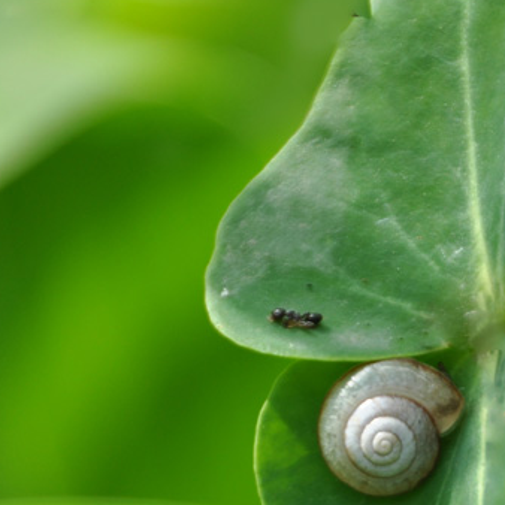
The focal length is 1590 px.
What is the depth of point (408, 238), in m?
0.14
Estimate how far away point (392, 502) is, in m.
0.14
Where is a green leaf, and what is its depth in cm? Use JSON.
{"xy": [434, 268], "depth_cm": 13.8}
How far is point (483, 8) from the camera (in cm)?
13.5
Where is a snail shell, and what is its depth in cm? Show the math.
Pixel: (387, 425)
Edges: (335, 475), (442, 372)
Size in the image = √((442 - 335)² + (475 - 372)²) = 149 px
Actual size ≈ 1.3 cm
Depth = focal length · actual size / size in the image = 1590 · 1.3 / 149 = 13.9 cm
